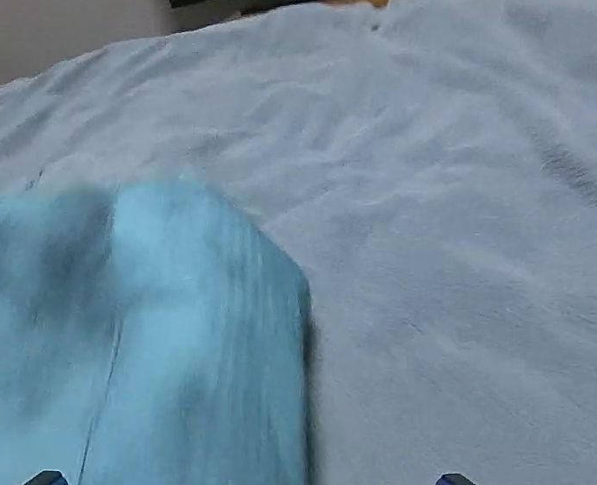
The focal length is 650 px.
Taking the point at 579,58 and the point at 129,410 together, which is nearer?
the point at 129,410

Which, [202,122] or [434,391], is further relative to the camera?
[202,122]

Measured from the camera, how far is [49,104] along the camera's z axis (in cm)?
62.7

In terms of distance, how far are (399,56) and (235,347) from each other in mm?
443

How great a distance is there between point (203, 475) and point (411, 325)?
0.156m

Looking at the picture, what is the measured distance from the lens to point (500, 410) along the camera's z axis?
0.245 metres

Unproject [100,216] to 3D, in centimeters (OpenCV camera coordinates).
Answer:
(-7.6, -1.1, 24.3)

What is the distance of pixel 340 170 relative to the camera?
16.83 inches

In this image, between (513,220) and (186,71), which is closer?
(513,220)

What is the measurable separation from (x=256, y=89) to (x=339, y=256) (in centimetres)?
26.6

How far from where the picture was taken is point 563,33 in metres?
0.531

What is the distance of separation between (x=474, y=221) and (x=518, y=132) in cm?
11.0

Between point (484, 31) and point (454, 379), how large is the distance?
42.5 centimetres

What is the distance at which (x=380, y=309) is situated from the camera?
308mm

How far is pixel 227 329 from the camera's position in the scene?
0.671 feet

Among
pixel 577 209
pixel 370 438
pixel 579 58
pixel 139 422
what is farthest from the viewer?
pixel 579 58

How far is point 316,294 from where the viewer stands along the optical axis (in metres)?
0.323

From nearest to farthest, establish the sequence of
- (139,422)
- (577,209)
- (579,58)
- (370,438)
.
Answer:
1. (139,422)
2. (370,438)
3. (577,209)
4. (579,58)

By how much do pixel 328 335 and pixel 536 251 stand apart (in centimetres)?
11.7

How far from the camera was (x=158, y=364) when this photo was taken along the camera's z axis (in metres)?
0.184

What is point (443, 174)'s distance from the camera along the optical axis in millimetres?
401

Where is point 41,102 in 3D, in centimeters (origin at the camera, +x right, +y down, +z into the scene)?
(-26.7, -15.3, 63.7)

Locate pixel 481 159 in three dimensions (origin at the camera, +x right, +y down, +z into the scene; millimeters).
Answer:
(118, -55, 405)
